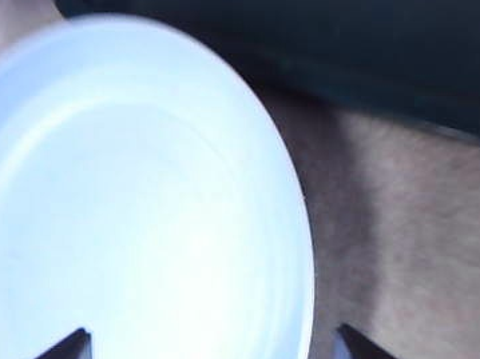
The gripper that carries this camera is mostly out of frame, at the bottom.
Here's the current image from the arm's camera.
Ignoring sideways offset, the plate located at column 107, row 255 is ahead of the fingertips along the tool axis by 116 millimeters.
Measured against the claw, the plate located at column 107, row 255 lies left.
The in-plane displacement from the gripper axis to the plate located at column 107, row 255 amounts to 43 millimeters to the left and 37 millimeters down.
